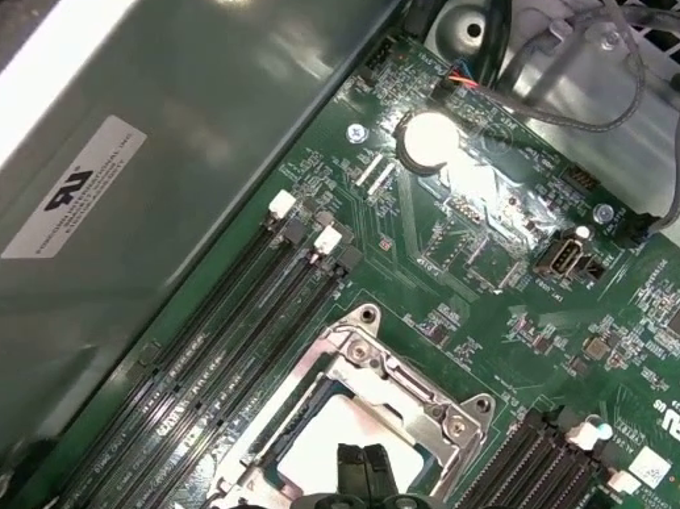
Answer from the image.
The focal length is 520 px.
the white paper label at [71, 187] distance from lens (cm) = 8.7
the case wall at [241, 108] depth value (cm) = 13.2
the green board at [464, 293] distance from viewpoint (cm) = 19.9
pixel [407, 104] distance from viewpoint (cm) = 20.2
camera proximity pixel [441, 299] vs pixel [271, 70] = pixel [271, 70]
